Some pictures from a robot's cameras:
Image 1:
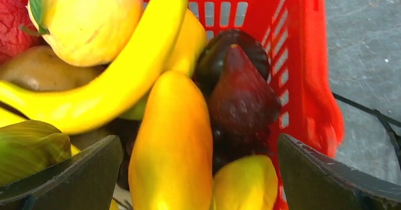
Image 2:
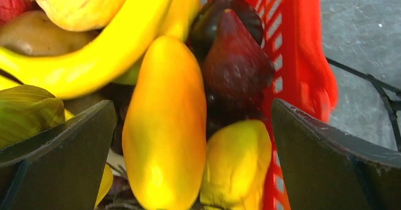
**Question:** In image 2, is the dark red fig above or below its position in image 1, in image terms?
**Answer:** above

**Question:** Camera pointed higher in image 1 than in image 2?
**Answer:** yes

